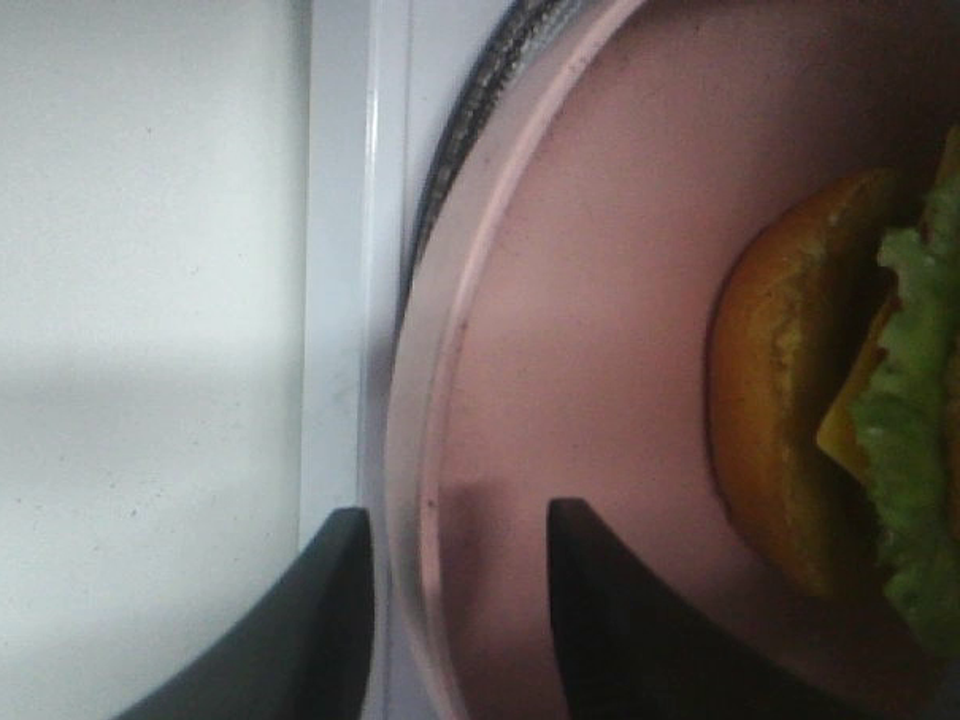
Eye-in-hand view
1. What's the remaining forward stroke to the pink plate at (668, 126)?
It's 0.075 metres.
